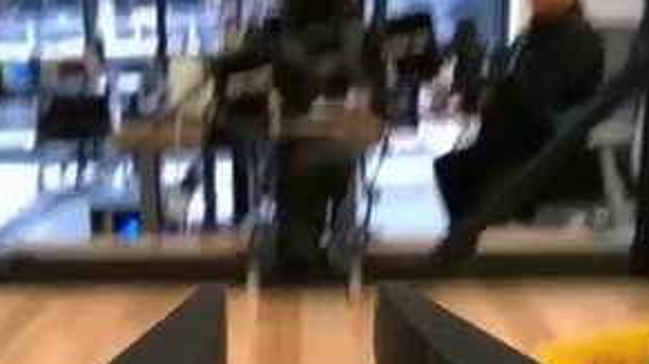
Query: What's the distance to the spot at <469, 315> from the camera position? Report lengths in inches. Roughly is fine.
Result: 27
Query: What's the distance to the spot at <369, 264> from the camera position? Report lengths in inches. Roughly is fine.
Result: 31
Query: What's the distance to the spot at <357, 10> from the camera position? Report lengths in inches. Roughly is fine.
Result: 25
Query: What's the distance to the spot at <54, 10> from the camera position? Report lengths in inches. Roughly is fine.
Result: 145
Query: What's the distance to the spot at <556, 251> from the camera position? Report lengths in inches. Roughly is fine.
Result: 32
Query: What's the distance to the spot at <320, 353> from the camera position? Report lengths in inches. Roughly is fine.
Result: 24
